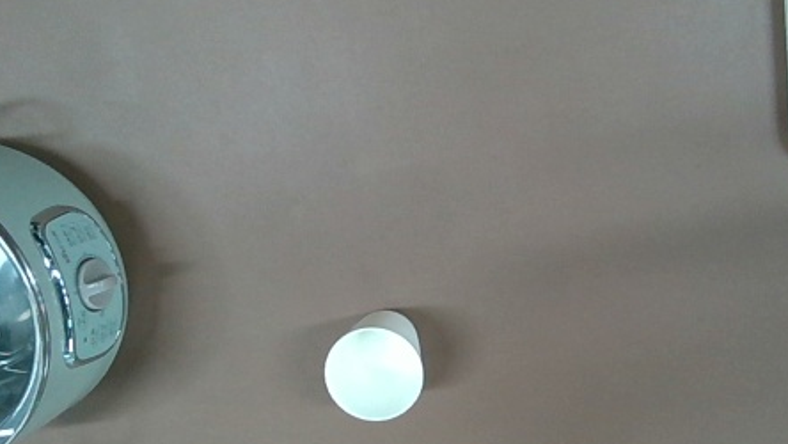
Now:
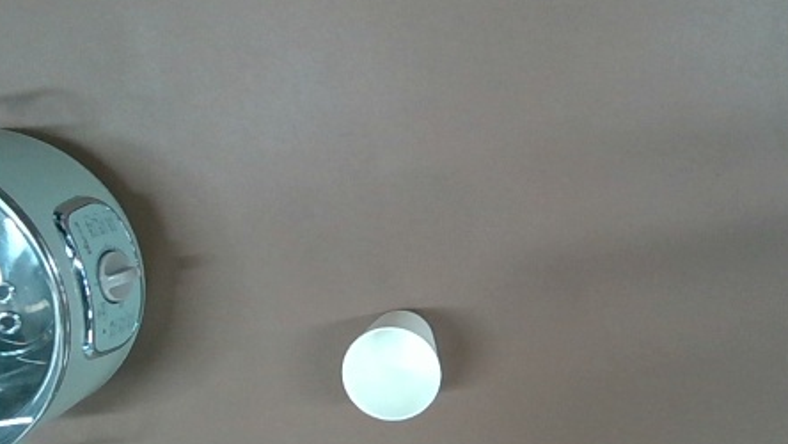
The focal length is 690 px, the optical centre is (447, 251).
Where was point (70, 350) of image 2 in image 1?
[50, 360]
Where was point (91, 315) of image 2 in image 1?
[71, 324]
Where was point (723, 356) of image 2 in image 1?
[708, 347]
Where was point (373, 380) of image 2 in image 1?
[357, 381]
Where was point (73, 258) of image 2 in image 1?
[51, 267]
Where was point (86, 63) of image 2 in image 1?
[61, 71]
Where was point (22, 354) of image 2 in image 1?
[6, 364]
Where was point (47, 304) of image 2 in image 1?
[30, 314]
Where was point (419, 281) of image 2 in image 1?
[402, 281]
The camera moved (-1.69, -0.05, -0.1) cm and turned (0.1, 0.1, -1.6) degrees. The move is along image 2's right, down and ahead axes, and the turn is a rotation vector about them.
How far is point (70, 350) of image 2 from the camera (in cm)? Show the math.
Match in image 1: (50, 360)
Lens distortion: small
Corrected for the turn = (50, 360) rotated by (-0.1, -0.1, 1.6) degrees = (45, 350)
Disparity in x = 45 - 70 = -25 px
Pixels from centre = 45 - 447 = -402 px
Depth = (focal length * move right - pixels from centre * move ahead) / disparity = (690 * (-1.69) - (-402) * (-0.1)) / (-25) = (-1166.1 - 40.2) / (-25) = -1206.3 / (-25) = 48.3 cm
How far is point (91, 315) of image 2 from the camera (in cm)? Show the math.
Match in image 1: (71, 324)
Lens distortion: small
Corrected for the turn = (71, 324) rotated by (-0.1, -0.1, 1.6) degrees = (67, 315)
Disparity in x = 67 - 91 = -24 px
Pixels from centre = 67 - 447 = -380 px
Depth = (focal length * move right - pixels from centre * move ahead) / disparity = (690 * (-1.69) - (-380) * (-0.1)) / (-24) = (-1166.1 - 38) / (-24) = -1204.1 / (-24) = 50.2 cm
